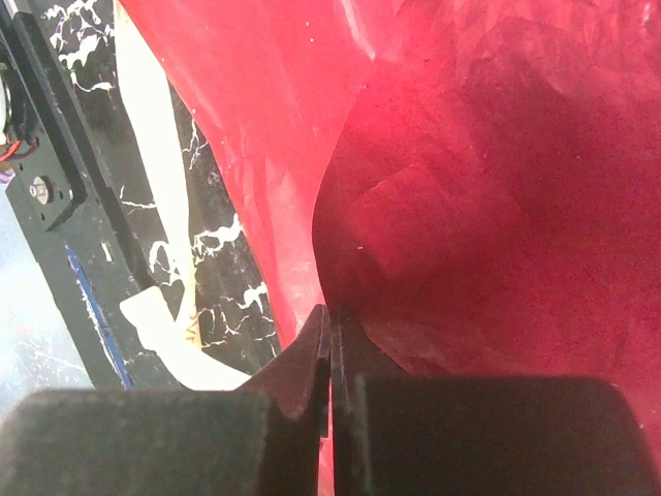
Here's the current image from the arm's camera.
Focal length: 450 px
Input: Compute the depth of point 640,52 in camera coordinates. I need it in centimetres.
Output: 11.2
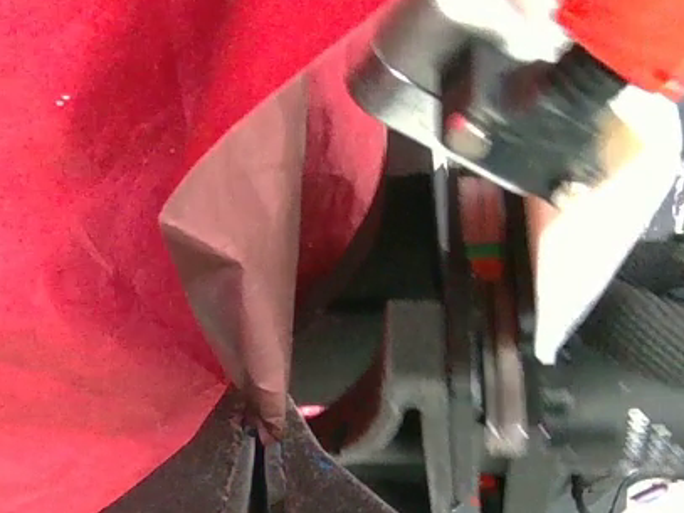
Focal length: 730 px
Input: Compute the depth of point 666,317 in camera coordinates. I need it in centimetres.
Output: 15.8
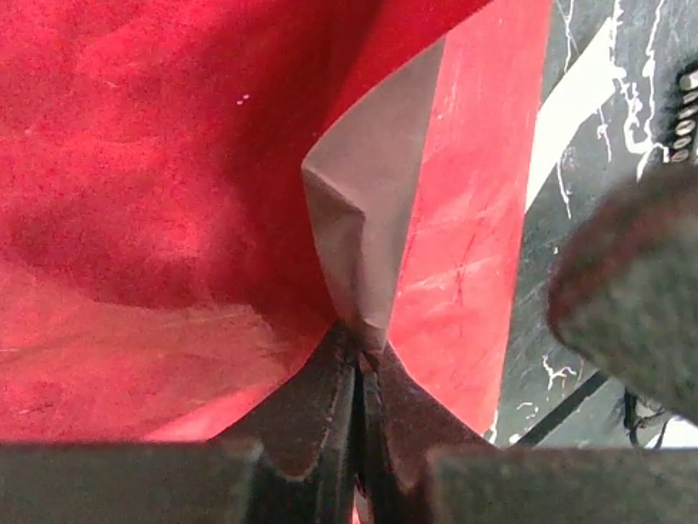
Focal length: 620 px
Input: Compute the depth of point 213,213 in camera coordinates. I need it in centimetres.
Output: 13.2
